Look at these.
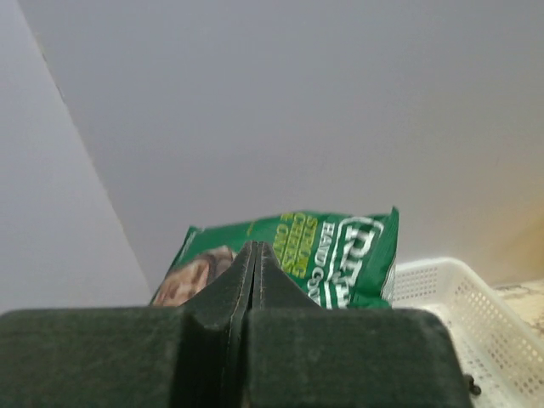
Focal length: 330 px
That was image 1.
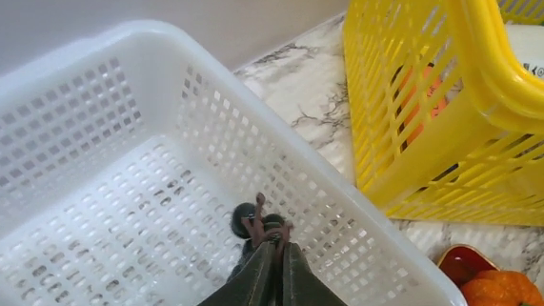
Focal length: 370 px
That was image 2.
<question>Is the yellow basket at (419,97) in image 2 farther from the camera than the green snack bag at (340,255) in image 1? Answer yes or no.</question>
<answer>No</answer>
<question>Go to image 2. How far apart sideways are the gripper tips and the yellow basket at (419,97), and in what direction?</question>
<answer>Right: 3.5 inches</answer>
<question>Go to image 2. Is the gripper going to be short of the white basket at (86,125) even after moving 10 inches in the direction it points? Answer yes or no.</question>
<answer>No</answer>
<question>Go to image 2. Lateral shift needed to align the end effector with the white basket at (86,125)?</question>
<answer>Left: 6.5 inches</answer>
